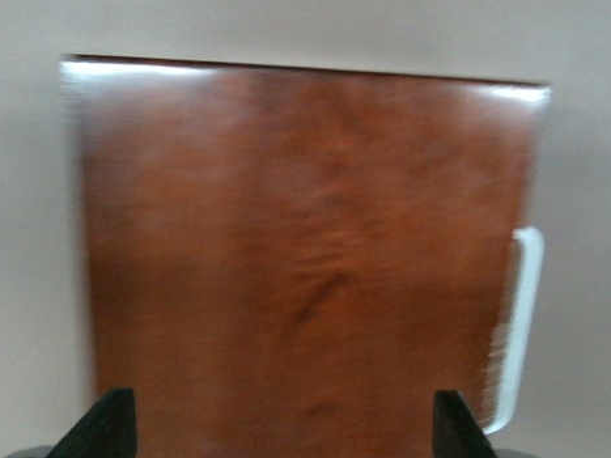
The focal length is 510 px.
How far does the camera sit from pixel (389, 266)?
0.297 metres
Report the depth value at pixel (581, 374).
0.539 metres
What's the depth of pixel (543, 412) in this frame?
0.553 metres
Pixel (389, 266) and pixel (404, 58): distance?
0.250 metres
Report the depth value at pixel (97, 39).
0.476 metres
